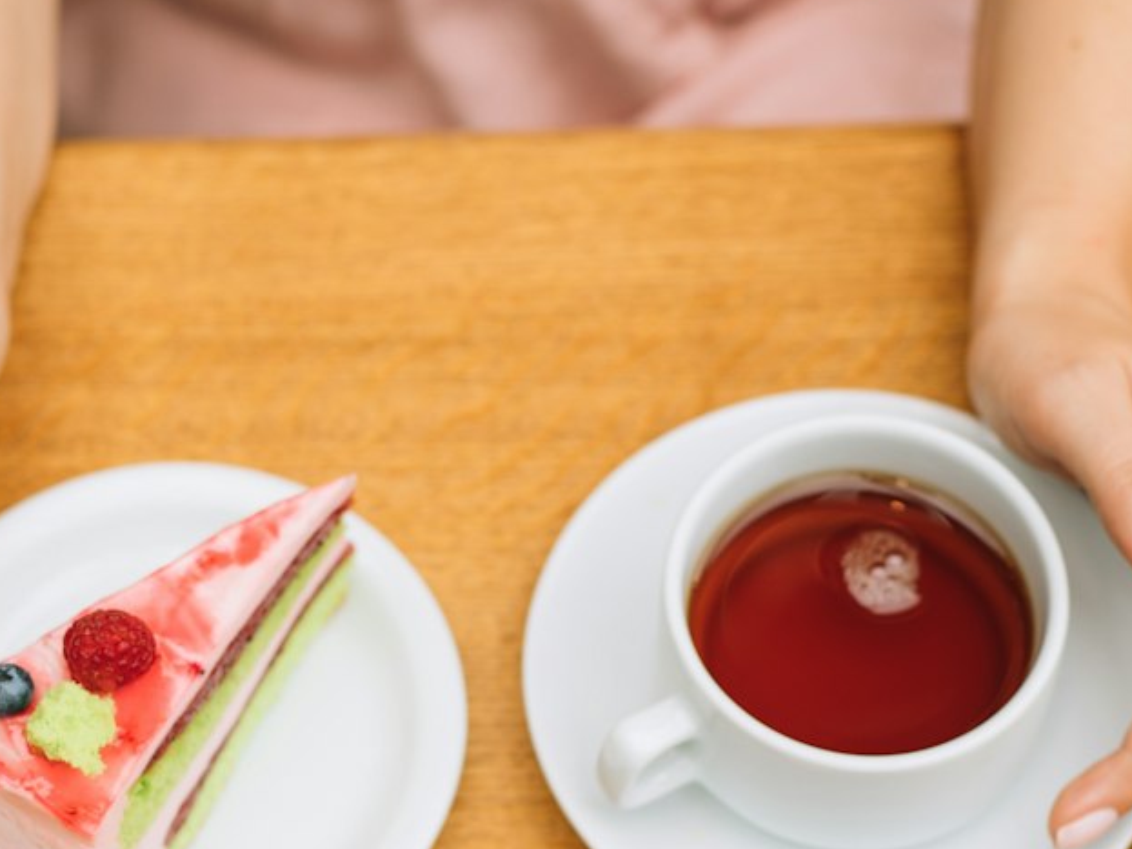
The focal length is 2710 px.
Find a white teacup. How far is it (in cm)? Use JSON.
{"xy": [816, 771], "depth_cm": 60.5}
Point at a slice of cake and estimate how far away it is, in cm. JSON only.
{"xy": [142, 711], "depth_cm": 62.6}
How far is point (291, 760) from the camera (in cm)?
66.3
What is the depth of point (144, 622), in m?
0.639
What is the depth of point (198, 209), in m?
0.729
